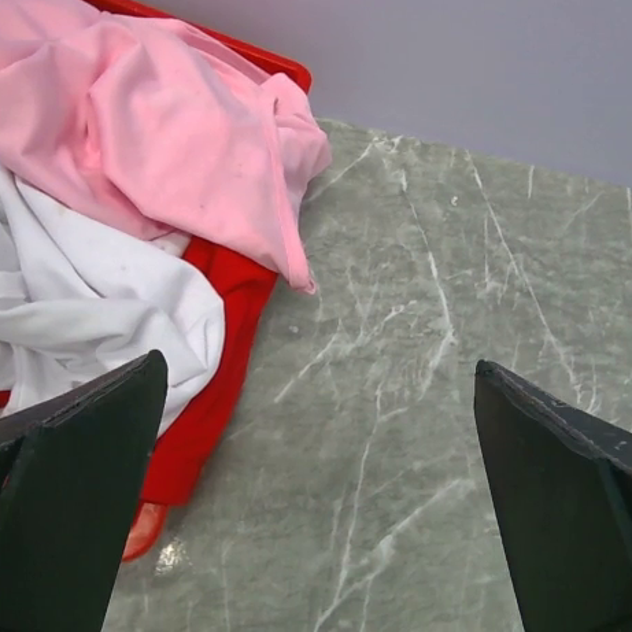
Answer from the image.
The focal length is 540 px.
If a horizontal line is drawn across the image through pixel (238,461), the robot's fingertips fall above it.
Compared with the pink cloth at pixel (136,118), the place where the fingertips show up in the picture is lower.
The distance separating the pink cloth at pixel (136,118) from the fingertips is 26.4 centimeters.
